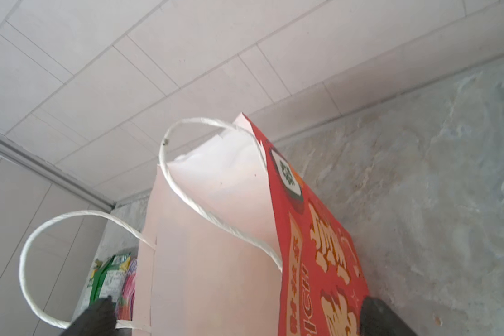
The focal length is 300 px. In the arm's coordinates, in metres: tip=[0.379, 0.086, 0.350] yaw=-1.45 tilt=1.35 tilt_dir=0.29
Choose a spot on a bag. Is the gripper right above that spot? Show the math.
Bag: at (324, 273)
Spot straight below the gripper: below the picture
Gap right in the picture ≈ -0.027 m
Gap up in the picture ≈ 0.084 m
Picture right, in the arm's axes = (cos(yaw), sin(yaw)) = (cos(-1.45), sin(-1.45)) = (0.121, -0.993)
Picture up, in the arm's axes = (-sin(yaw), cos(yaw)) = (0.993, 0.121)
Move = gap right × picture right + gap up × picture up = -0.027 × (0.121, -0.993) + 0.084 × (0.993, 0.121) = (0.080, 0.037) m
Goal = tip + move = (0.379, 0.086) + (0.080, 0.037) = (0.459, 0.123) m
Length of the move = √(0.080² + 0.037²) = 0.088 m
Lined up (within 0.02 m)? 0.088 ≥ 0.02, so no
